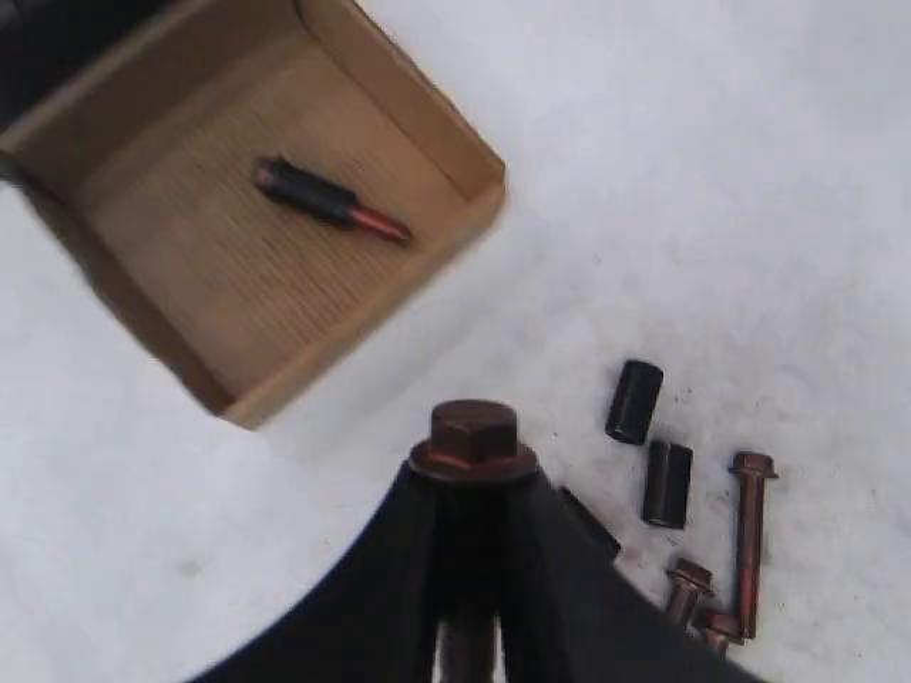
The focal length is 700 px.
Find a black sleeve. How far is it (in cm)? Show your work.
Position in the image: (634, 401)
Opposite edges: (622, 441), (646, 362)
Apparent size = √((646 - 622)² + (441 - 362)²) = 83 px
Real size ≈ 3.6 cm
Depth = focal length × real size / apparent size = 700 × 3.6 / 83 = 30.4 cm
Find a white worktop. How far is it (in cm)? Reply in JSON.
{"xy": [739, 170], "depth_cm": 35.1}
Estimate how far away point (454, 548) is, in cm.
10.8
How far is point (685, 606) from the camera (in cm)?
28.4
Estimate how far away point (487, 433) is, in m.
0.11
